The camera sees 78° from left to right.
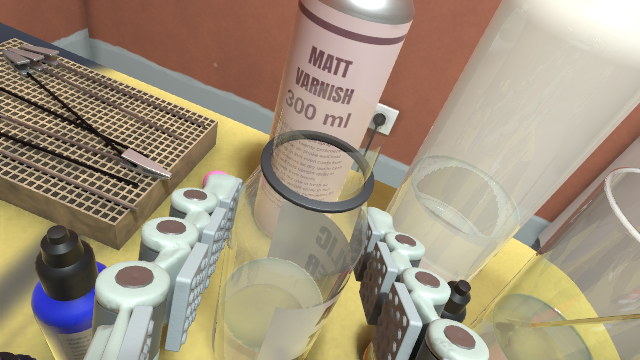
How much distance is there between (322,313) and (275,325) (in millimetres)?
18

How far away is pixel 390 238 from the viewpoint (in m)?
0.14

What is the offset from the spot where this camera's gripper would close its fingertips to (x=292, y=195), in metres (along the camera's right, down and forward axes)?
(0.001, -0.017, -0.033)

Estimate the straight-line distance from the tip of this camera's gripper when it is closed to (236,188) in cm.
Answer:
2.9

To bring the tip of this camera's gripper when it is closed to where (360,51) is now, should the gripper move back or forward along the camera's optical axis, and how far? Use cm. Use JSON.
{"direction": "forward", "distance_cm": 2.4}

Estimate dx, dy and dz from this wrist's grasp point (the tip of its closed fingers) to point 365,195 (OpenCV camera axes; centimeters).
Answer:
(2.3, -1.7, -2.5)

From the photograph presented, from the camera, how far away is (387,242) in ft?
0.45

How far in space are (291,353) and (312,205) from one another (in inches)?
3.44

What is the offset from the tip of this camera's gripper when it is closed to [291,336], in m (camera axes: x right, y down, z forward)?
(-0.002, 0.040, 0.007)

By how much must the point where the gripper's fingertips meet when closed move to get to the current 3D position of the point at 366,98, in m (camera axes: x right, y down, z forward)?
(0.032, -0.061, 0.044)

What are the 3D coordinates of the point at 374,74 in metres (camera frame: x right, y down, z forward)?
(0.025, -0.049, 0.183)

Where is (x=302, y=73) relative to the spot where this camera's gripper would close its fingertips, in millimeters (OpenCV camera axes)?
(1, -72, 39)

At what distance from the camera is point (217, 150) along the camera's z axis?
1.036 ft

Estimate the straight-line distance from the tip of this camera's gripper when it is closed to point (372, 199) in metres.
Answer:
0.18

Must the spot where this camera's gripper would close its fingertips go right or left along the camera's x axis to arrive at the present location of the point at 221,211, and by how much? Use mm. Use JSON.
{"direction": "left", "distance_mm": 23}

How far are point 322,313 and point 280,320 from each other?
0.056ft

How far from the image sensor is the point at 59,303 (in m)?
0.15

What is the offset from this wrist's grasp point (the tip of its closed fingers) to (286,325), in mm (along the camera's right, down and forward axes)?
(-4, 33, 0)

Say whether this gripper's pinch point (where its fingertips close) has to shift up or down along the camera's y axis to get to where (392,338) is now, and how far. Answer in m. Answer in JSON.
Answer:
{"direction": "down", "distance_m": 0.021}

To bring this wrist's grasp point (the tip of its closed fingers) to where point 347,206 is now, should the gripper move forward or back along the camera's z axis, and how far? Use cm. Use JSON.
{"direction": "back", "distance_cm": 3.1}
